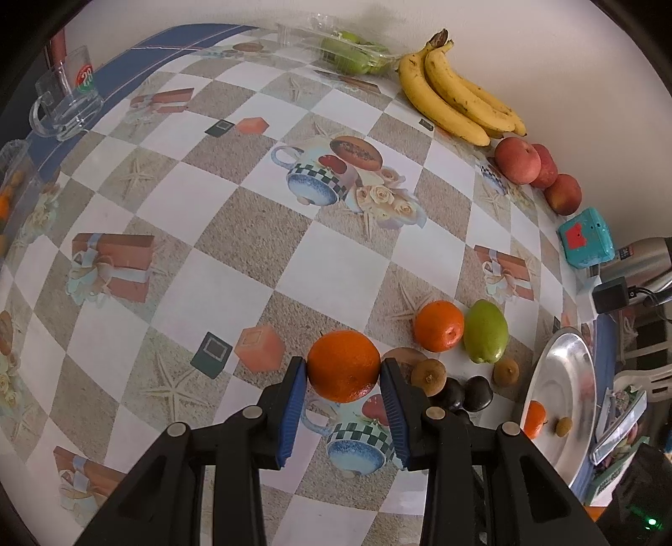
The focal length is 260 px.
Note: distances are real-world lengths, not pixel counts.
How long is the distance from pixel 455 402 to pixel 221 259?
0.638 ft

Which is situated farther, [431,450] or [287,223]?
[287,223]

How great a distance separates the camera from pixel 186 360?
0.14 meters

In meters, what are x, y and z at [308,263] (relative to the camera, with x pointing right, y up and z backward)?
(-0.022, 0.023, -0.179)

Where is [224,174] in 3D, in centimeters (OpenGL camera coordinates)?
(-9.5, 9.9, -17.8)

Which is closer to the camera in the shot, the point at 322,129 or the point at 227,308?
the point at 227,308

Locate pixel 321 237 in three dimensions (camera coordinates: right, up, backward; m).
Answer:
(-0.014, 0.043, -0.187)

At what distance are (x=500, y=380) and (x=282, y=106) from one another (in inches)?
13.33

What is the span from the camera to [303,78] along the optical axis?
231 mm

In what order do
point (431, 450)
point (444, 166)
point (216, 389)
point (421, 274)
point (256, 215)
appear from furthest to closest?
point (444, 166), point (421, 274), point (256, 215), point (216, 389), point (431, 450)

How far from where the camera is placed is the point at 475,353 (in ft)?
0.58

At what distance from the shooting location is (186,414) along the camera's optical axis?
13.0cm

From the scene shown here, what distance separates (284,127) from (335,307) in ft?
0.59

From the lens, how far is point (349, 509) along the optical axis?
0.14 meters

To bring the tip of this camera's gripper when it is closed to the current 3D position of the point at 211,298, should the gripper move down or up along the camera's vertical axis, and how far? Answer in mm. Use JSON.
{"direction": "up", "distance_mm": 33}

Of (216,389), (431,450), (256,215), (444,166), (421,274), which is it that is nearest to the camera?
(431,450)

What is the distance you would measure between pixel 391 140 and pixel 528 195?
25.5 cm

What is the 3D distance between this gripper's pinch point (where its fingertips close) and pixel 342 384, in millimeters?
19

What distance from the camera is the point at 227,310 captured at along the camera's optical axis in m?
0.15

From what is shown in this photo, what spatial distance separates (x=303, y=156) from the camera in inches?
7.94

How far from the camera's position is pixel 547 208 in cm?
32.3

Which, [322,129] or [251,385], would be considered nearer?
[251,385]

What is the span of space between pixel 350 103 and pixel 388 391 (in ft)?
0.97

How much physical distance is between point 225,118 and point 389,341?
25.6cm

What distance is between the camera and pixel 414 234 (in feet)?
0.69

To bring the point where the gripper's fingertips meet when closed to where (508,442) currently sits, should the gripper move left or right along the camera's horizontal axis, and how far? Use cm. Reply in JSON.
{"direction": "right", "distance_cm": 5.1}

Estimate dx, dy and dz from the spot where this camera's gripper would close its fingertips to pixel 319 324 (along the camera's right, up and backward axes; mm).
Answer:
(-14, 16, -39)
